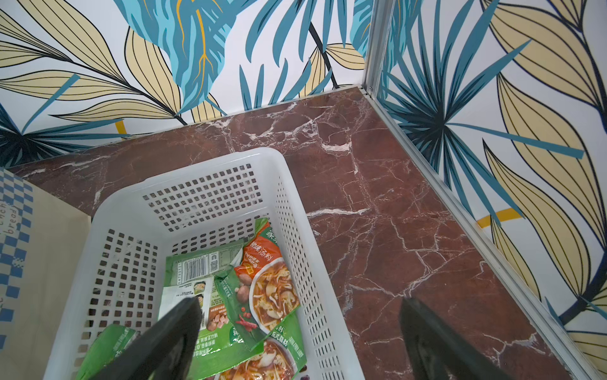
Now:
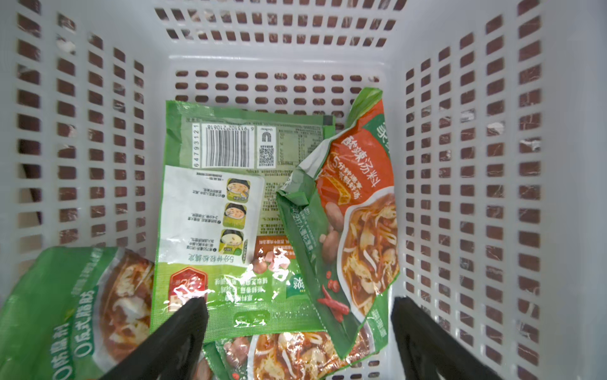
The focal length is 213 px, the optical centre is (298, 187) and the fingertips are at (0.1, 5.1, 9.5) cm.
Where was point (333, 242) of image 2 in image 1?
[244, 291]
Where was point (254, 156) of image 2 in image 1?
[208, 268]
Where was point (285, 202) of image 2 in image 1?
[217, 279]
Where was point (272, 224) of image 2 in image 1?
[217, 299]
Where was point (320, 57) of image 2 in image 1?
[239, 214]
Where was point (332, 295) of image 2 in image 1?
[245, 319]
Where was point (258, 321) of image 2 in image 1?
[213, 365]
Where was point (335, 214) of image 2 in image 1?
[245, 278]
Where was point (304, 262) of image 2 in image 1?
[228, 306]
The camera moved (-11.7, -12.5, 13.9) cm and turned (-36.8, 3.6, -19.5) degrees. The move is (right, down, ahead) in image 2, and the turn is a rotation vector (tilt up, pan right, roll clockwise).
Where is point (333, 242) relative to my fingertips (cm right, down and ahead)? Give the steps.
In image 1: (244, 291)
Lens distortion: small, but non-square pixels can throw off triangulation
Depth ~ 14.4 cm
Right of the camera ~ 2.4 cm
Down from the camera ~ 3.5 cm
From the fingertips = (right, down, depth) - fingertips = (2.4, 3.5, 14.4) - (0.1, 5.1, 9.5) = (2.3, -1.6, 4.9) cm
Between the fingers? no
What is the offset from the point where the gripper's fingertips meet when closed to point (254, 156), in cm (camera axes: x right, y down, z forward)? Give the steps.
In image 1: (208, 268)
Lens distortion: small, but non-square pixels can throw off triangulation
Depth ~ 16.2 cm
Right of the camera ~ -3.3 cm
Down from the camera ~ -2.2 cm
From the fingertips = (right, down, depth) - fingertips = (-3.3, -2.2, 16.2) - (0.1, 5.1, 9.5) = (-3.4, -7.3, 6.7) cm
Between the fingers? no
